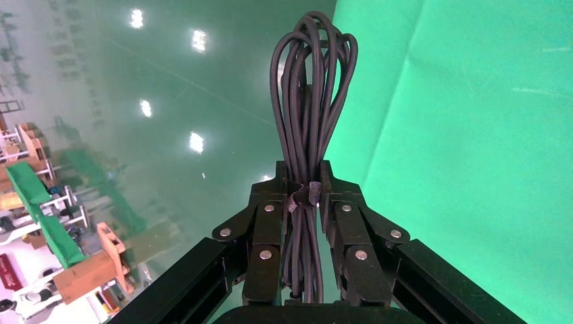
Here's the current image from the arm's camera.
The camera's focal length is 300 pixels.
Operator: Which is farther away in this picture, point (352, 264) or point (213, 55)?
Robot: point (213, 55)
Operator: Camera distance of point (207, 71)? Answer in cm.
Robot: 60.2 centimeters
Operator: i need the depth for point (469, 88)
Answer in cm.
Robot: 33.8 centimeters
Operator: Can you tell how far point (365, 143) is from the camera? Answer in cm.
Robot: 44.2 centimeters
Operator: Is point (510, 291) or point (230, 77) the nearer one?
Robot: point (510, 291)
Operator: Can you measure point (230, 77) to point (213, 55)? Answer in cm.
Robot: 5.8 centimeters
